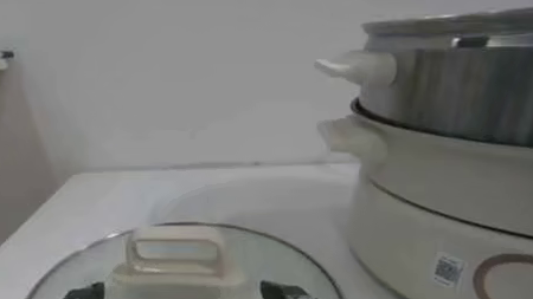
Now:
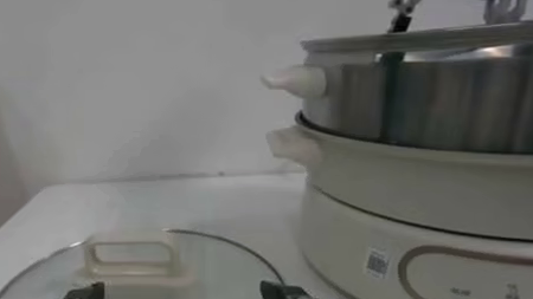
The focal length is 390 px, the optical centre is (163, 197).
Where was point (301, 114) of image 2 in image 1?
[357, 102]
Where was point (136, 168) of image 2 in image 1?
[167, 156]
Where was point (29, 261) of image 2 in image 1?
[63, 253]
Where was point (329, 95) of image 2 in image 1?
[398, 83]
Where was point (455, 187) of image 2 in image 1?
out of view
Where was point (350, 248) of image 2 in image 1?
[413, 251]
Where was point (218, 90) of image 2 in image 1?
[255, 76]
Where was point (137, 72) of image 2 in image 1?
[171, 57]
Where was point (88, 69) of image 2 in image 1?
[119, 53]
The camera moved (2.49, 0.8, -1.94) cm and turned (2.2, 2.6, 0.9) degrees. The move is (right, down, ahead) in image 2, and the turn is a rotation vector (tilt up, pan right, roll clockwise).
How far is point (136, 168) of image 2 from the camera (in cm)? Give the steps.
Same point in image 1: (167, 156)
Lens distortion: small
Corrected for the turn = (167, 156) rotated by (-2.2, -2.6, -0.9) degrees = (149, 171)
Disparity in x = 149 - 136 = 13 px
Pixels from centre = 149 - 163 = -14 px
Depth = (focal length · move right - pixels from centre · move ahead) / disparity = (390 · 2.49 - (-14) · (-1.94)) / 13 = (971.1 - 27.16) / 13 = 943.94 / 13 = 72.6 cm
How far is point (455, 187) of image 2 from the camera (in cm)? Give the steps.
Same point in image 1: out of view, so can't triangulate
Estimated depth ≈ 25.5 cm
